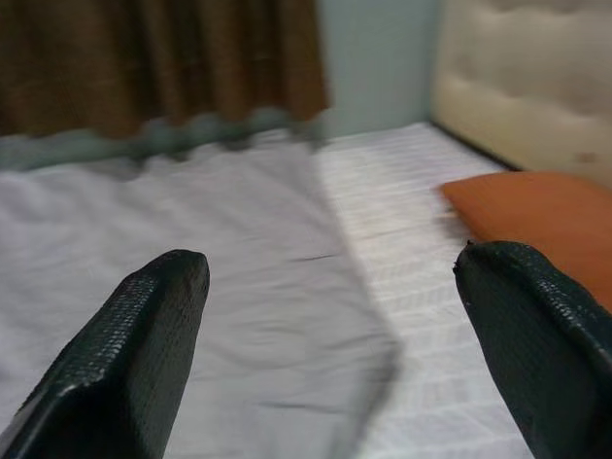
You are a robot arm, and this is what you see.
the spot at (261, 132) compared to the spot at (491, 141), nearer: The spot at (491, 141)
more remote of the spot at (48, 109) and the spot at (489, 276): The spot at (48, 109)
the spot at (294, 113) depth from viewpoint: 91.4 cm
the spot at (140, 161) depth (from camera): 94.9 cm
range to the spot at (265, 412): 38.6 cm
